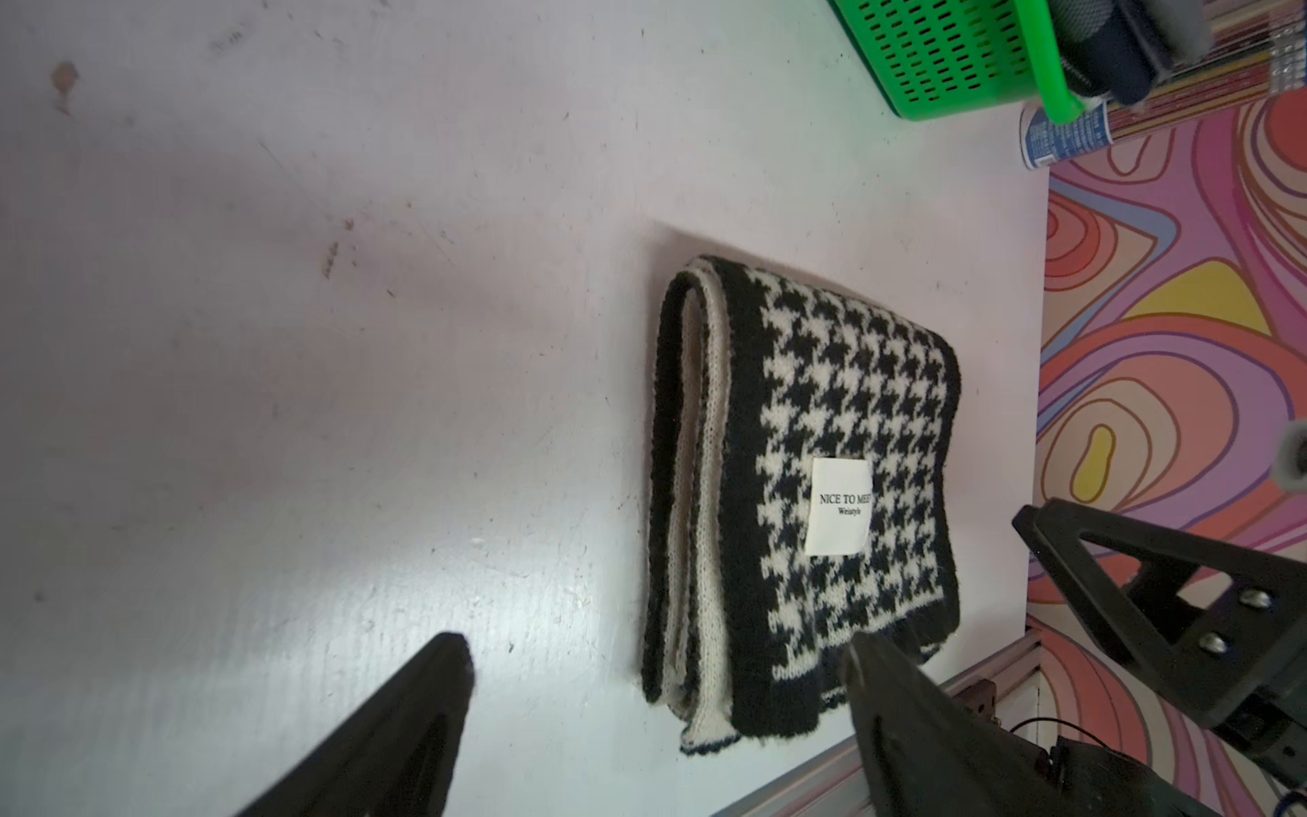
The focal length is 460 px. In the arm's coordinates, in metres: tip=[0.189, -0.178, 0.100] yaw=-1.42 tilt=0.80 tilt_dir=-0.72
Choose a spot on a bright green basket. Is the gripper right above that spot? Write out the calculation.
Bright green basket: at (955, 55)
Going straight down, the gripper lands at: (502, 555)
Gap right in the picture ≈ 0.249 m
Gap up in the picture ≈ 0.244 m
Picture right, in the arm's axes = (cos(yaw), sin(yaw)) = (cos(-1.42), sin(-1.42)) = (0.150, -0.989)
Picture up, in the arm's axes = (-sin(yaw), cos(yaw)) = (0.989, 0.150)
Move = gap right · picture right + gap up · picture up = 0.249 · (0.150, -0.989) + 0.244 · (0.989, 0.150) = (0.279, -0.210) m
Goal = tip + move = (0.189, -0.178) + (0.279, -0.210) = (0.468, -0.388) m
Length of the move = √(0.279² + (-0.210)²) = 0.349 m
Lined up (within 0.02 m)? 0.349 ≥ 0.02, so no
